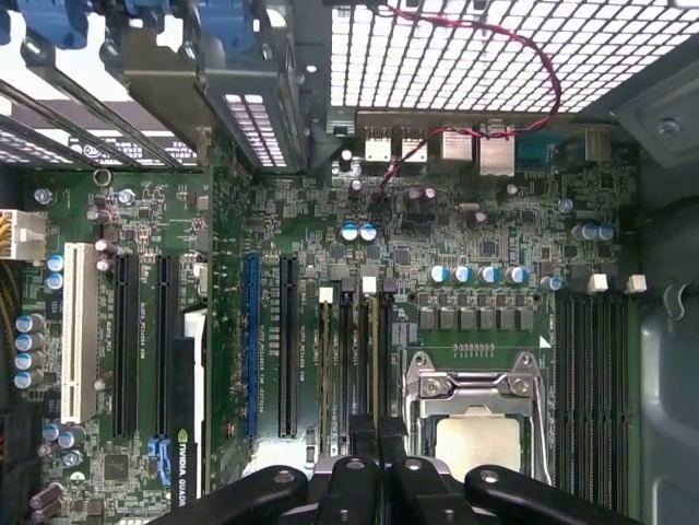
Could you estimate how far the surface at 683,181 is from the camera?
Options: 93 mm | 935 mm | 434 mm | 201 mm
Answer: 201 mm
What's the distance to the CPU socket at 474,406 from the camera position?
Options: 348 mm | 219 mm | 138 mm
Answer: 219 mm
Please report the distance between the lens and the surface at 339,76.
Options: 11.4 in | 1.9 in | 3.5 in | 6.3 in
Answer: 6.3 in
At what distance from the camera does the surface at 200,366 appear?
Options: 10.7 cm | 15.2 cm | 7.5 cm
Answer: 15.2 cm
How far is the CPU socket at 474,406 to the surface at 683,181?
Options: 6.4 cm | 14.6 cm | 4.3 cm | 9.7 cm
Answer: 14.6 cm
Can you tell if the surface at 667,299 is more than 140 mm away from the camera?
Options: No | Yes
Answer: Yes
